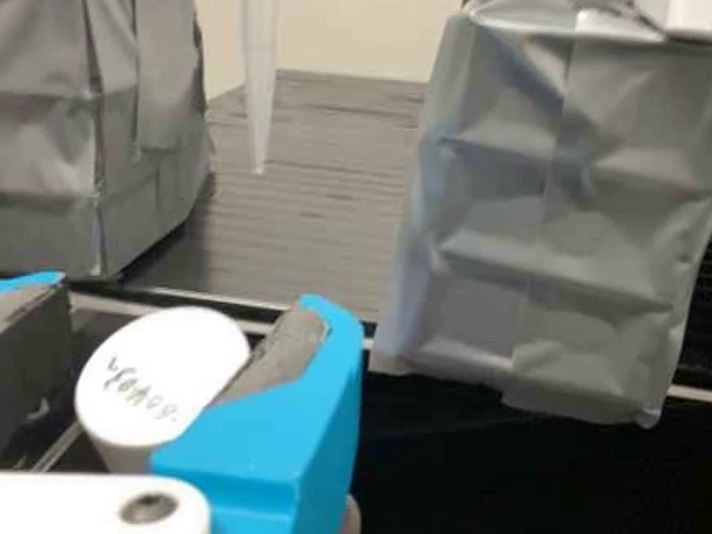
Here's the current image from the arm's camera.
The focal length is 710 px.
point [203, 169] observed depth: 0.359 metres
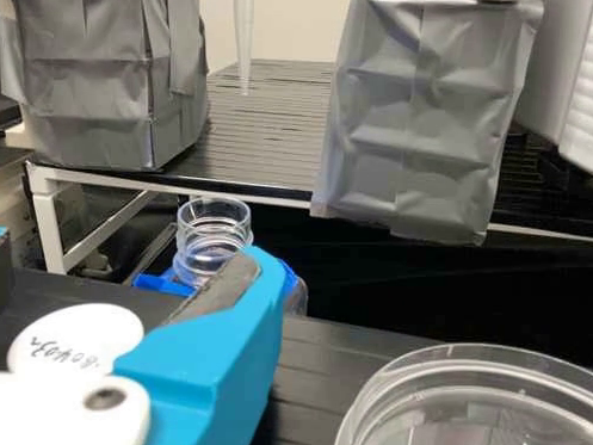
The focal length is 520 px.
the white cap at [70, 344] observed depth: 0.148 metres
